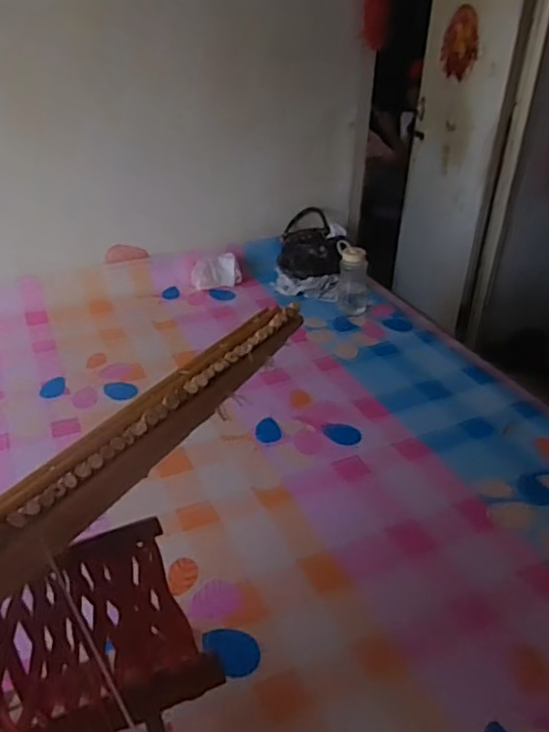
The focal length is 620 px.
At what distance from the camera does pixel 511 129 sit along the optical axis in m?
2.02

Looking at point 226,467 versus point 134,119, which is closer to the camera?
point 226,467

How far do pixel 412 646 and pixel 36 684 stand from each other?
504mm

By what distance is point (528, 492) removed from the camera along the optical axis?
114.0 centimetres

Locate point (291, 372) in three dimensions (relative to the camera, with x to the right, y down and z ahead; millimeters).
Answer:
(40, 16, 1483)

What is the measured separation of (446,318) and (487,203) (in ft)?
1.52

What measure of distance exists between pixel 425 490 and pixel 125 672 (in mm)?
703

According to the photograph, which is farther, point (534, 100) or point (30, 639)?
point (534, 100)

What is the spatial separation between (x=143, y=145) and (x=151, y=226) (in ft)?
0.76

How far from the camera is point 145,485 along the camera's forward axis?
115.2 centimetres

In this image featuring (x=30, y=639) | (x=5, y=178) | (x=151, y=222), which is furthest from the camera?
(x=151, y=222)

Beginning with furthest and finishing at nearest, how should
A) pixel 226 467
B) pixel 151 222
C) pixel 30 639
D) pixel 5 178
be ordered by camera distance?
pixel 151 222 → pixel 5 178 → pixel 226 467 → pixel 30 639

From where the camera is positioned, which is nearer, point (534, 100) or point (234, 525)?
point (234, 525)

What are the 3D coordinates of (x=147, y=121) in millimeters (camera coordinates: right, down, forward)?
(-355, -685, 1715)

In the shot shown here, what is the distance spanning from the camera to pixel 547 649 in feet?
2.74

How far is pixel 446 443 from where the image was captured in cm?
123.6

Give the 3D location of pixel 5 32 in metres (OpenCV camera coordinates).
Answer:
(-0.652, -0.809, 1.477)

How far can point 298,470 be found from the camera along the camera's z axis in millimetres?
1181

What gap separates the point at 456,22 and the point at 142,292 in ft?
4.73

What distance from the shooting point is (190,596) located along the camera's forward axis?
0.96m

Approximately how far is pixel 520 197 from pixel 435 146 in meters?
0.43

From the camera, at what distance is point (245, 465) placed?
3.964ft

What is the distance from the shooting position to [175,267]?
1.77m
